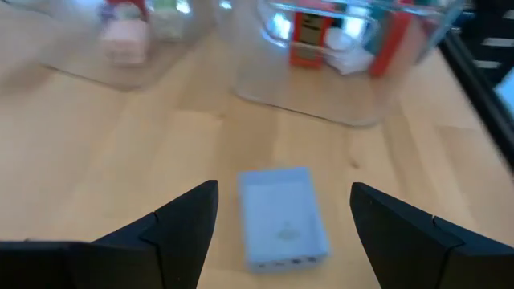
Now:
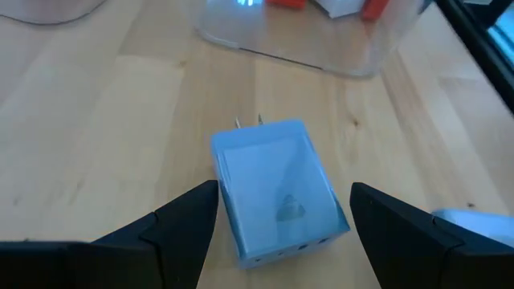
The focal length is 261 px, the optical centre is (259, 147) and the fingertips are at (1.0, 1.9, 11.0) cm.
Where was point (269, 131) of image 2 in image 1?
[282, 173]
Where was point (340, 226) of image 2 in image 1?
[324, 248]
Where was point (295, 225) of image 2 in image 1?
[290, 244]
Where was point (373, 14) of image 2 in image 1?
[379, 71]
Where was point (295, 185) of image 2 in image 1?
[294, 215]
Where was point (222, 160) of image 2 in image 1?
[245, 192]
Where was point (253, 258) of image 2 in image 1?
[256, 263]
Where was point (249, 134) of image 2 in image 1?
[267, 175]
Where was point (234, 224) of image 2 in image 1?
[247, 239]
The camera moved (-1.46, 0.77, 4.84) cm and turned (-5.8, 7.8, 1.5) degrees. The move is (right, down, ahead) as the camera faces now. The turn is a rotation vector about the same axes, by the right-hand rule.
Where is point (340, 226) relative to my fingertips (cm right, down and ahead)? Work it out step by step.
Match in image 1: (324, 248)
Lens distortion: small
Corrected for the turn = (324, 248) rotated by (5.8, -7.8, -1.5) degrees = (288, 215)
Shift in x = 288 − 340 = -52 px
Pixels from centre = 288 − 259 = 29 px
Depth = (focal length × move right − pixels from centre × move ahead) ÷ shift = (261 × (-1.46) − 29 × 4.84) ÷ (-52) = (-381.06 − 140.36) ÷ (-52) = -521.42 ÷ (-52) = 10.0 cm
Right of the camera = (x − centre x) × depth ÷ focal length = (340 − 259) × 10.0 ÷ 261 = 3.1 cm
Down from the camera = (y − centre y) × depth ÷ focal length = (226 − 147) × 10.0 ÷ 261 = 3.0 cm
Offset = (right, down, depth) − fingertips = (3.1, 3.0, 10.0) − (1.0, 1.9, 11.0) = (2.1, 1.1, -1.0) cm
Between the fingers? maybe
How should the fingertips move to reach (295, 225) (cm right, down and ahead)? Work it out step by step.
Match in image 1: (290, 244)
Lens distortion: small
Corrected for the turn = (290, 244) rotated by (5.8, -7.8, -1.5) degrees = (256, 214)
Shift in x = 256 − 295 = -39 px
Pixels from centre = 256 − 259 = -3 px
Depth = (focal length × move right − pixels from centre × move ahead) ÷ shift = (261 × (-1.46) − (-3) × 4.84) ÷ (-39) = (-381.06 − (-14.52)) ÷ (-39) = -366.54 ÷ (-39) = 9.4 cm
Right of the camera = (x − centre x) × depth ÷ focal length = (295 − 259) × 9.4 ÷ 261 = 1.3 cm
Down from the camera = (y − centre y) × depth ÷ focal length = (225 − 147) × 9.4 ÷ 261 = 2.8 cm
Offset = (right, down, depth) − fingertips = (1.3, 2.8, 9.4) − (1.0, 1.9, 11.0) = (0.3, 0.9, -1.6) cm
Between the fingers? yes
